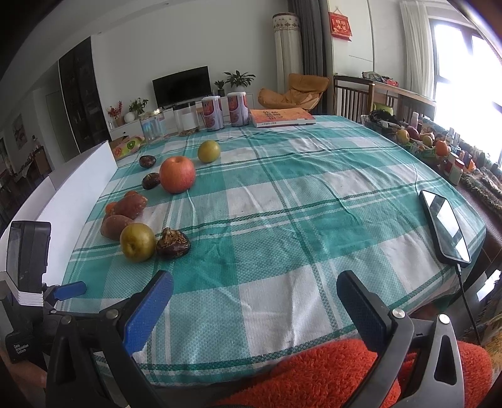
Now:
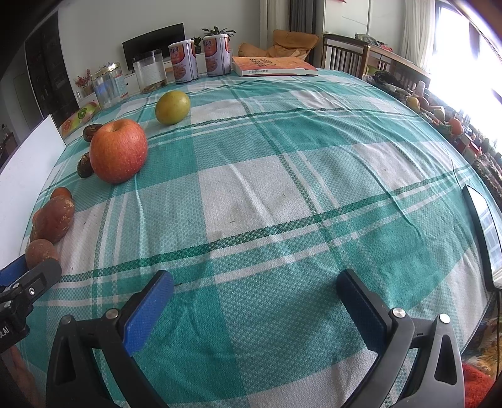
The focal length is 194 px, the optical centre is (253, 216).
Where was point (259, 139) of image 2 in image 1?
[262, 173]
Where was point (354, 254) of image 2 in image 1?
[304, 225]
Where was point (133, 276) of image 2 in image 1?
[188, 233]
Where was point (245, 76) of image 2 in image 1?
[259, 128]
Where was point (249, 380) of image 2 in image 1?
[240, 276]
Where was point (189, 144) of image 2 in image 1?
[220, 176]
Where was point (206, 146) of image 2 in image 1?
[230, 177]
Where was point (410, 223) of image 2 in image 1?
[349, 213]
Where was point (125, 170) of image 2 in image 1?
[183, 185]
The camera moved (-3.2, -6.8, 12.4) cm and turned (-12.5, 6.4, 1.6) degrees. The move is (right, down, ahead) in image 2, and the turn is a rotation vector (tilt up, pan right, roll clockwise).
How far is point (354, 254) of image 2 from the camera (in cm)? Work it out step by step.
Match in image 1: (304, 225)
Lens distortion: too large to triangulate
Depth ≈ 11.7 cm
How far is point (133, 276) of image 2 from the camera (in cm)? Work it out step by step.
Match in image 1: (188, 233)
Lens distortion: too large to triangulate
Depth ≈ 10.9 cm
